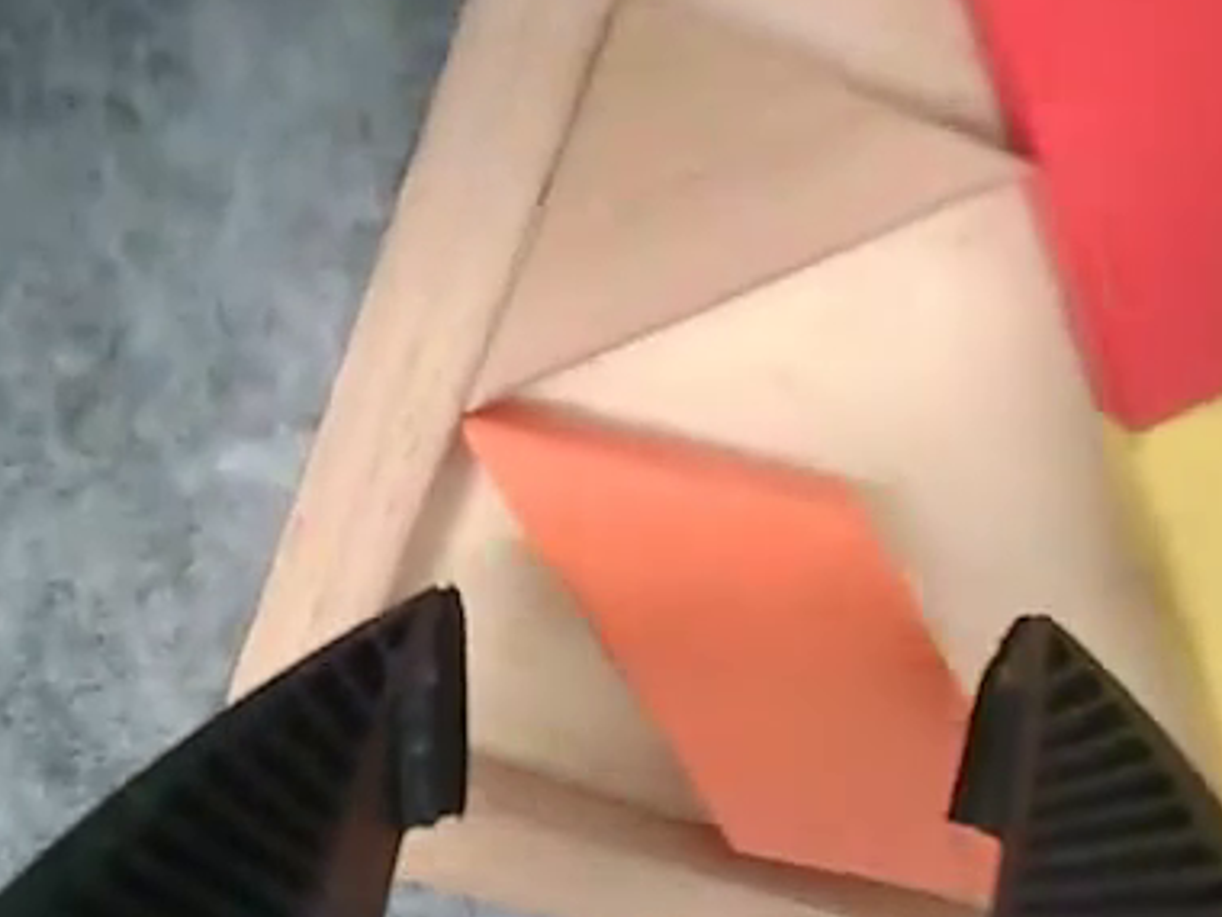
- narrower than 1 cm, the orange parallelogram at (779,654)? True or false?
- false
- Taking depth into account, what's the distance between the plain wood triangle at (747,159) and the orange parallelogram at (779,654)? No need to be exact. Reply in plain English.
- Somewhere around 4 cm.
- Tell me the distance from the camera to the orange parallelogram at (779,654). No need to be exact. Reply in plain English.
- I'd say 13 cm.
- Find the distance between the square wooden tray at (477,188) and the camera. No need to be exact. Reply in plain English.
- Close to 12 cm.
